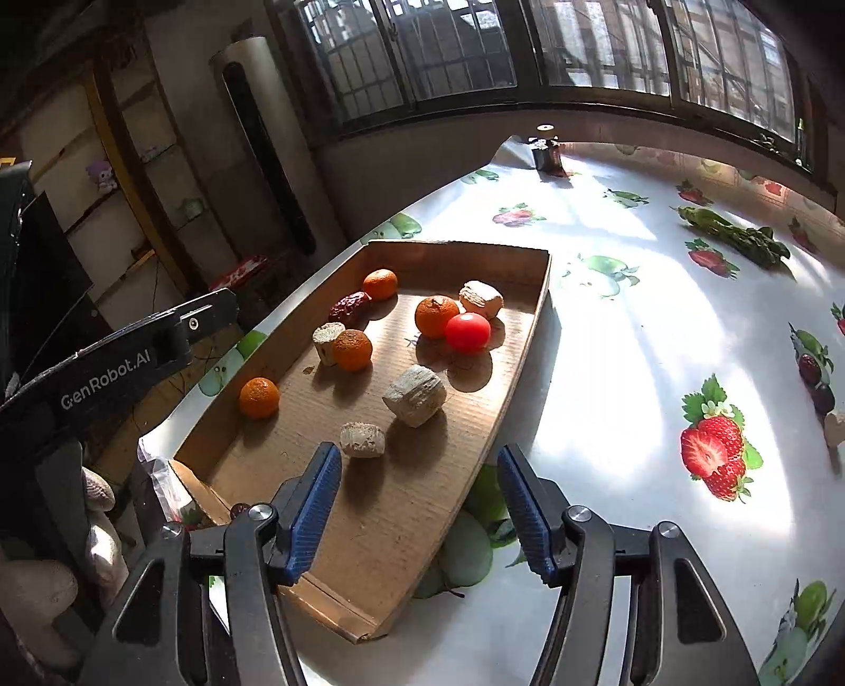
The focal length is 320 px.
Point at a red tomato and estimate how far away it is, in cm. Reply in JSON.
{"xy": [468, 332], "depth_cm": 22.2}
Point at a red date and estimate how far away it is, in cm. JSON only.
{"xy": [347, 308], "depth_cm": 28.0}
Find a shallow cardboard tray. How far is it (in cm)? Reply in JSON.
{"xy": [397, 503], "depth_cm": 17.3}
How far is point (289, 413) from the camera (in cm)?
24.2
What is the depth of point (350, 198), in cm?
181.1
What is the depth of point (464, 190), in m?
0.483
